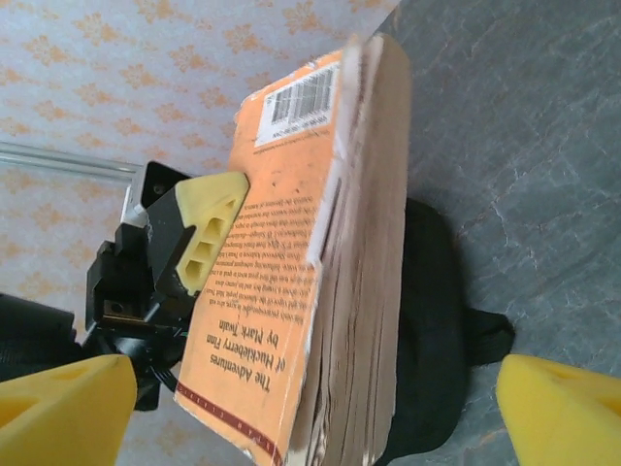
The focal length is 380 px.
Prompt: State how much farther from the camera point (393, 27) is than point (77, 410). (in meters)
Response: 0.438

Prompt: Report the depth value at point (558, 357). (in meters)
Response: 0.296

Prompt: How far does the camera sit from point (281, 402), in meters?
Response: 0.133

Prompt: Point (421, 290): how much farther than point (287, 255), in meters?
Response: 0.199

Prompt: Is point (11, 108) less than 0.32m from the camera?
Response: No

